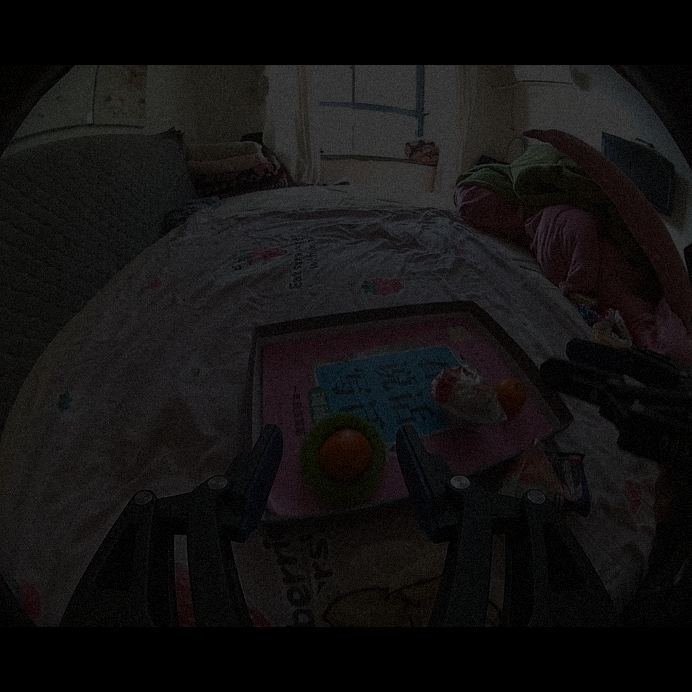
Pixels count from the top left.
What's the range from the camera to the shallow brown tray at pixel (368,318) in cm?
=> 33.7
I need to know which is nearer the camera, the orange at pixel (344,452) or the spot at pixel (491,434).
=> orange at pixel (344,452)
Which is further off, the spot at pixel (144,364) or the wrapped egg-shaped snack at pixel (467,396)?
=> spot at pixel (144,364)
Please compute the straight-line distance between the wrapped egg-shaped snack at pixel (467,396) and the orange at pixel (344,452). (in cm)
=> 10.9
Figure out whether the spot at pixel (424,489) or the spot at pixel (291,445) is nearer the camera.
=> spot at pixel (424,489)
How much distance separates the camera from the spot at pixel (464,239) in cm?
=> 62.8
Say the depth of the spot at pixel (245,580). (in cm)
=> 13.3
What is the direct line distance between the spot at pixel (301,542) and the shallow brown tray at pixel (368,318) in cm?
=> 26.4
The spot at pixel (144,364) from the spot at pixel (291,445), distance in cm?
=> 23.5
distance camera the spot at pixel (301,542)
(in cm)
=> 16.5
